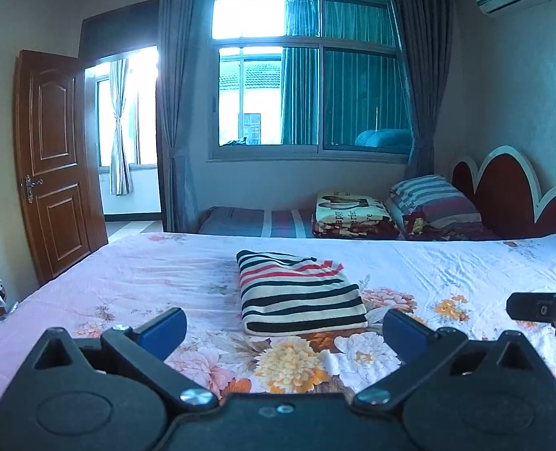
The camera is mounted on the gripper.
Give me the range from the camera to the bed at pixel (476, 271). (Unit: centimeters) Round it.

69 centimeters

Depth to the surface at (400, 45), please. (Unit: centimeters) Round it.

191 centimeters

What's the range from the camera to the surface at (392, 214), in centimeters? Round it.

199 centimeters

